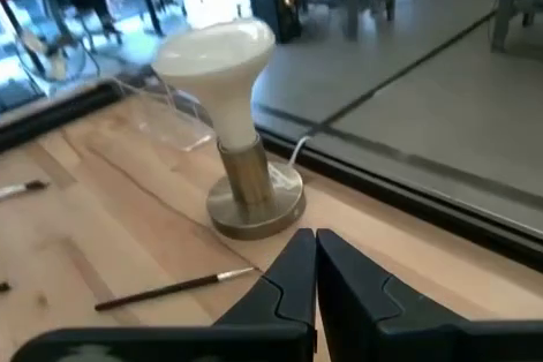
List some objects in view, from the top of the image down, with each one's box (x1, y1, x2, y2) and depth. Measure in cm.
lamp with metal base: [152, 20, 306, 240]; 25.2 cm
clear plastic tray: [131, 84, 214, 151]; 60.1 cm
black paintbrush: [95, 267, 255, 311]; 31.4 cm

